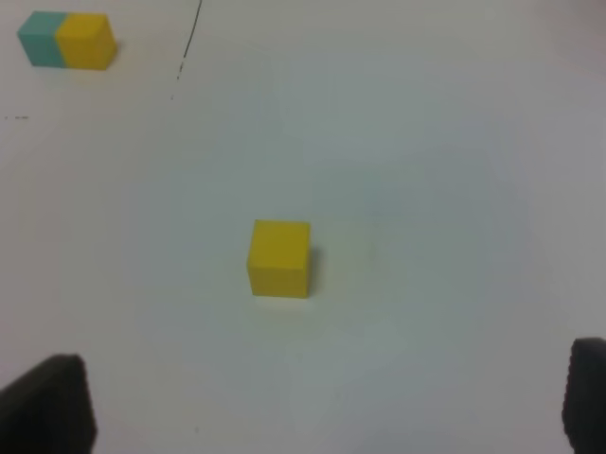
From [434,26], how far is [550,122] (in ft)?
0.572

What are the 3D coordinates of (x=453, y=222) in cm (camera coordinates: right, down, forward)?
(11.4, -0.4, 44.7)

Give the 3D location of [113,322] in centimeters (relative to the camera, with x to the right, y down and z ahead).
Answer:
(-13.0, 6.4, 39.4)

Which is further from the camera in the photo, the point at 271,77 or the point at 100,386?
the point at 271,77

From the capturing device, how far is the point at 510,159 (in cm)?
49.0

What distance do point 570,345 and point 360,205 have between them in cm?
17.8

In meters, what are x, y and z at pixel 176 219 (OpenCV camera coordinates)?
(-0.100, -0.006, 0.452)

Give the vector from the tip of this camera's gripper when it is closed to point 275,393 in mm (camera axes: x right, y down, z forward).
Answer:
(-21, 74, 241)

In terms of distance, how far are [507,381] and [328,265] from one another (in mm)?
142

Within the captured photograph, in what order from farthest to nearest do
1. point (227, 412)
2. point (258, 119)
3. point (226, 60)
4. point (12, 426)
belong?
point (226, 60), point (258, 119), point (227, 412), point (12, 426)

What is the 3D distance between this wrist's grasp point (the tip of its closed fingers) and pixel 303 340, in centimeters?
26.8

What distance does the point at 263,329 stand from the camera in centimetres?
39.0

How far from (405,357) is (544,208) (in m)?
0.176

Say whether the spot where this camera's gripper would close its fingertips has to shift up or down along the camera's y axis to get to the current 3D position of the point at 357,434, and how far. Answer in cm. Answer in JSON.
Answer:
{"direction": "down", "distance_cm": 9.3}

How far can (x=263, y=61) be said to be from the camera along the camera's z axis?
0.580 metres

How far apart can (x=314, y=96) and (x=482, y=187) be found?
0.591 ft

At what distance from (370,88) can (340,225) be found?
0.567ft

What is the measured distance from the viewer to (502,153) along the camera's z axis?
1.622 feet

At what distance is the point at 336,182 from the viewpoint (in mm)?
475

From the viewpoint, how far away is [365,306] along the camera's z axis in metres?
0.400

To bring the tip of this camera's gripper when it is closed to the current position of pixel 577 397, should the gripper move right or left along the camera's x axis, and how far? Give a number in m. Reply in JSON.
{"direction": "right", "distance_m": 0.051}

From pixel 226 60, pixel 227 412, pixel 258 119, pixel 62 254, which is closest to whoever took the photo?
pixel 227 412

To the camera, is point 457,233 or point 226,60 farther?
point 226,60

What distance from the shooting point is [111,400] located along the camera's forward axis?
0.360m

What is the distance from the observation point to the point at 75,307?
40.2 centimetres

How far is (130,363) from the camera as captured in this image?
0.375 m

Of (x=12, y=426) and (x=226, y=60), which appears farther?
(x=226, y=60)
